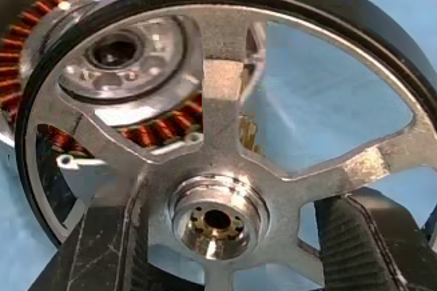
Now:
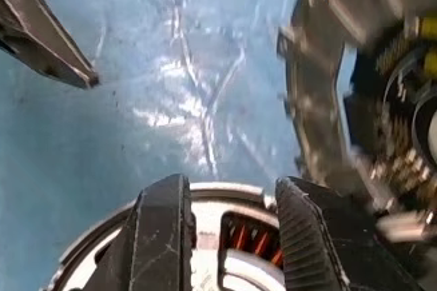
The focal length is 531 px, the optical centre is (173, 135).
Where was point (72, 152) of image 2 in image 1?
out of view
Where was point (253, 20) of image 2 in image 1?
out of view
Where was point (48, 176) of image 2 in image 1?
out of view
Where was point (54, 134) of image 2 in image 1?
out of view
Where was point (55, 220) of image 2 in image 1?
out of view
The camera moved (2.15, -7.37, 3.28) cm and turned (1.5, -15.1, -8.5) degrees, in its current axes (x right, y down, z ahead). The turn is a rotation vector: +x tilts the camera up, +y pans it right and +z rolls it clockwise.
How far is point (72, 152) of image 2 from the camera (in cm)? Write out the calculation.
Same point in image 1: out of view, so can't triangulate
Estimated depth: about 20.8 cm
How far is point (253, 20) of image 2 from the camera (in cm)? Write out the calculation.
Same point in image 1: out of view, so can't triangulate
Estimated depth: about 24.5 cm
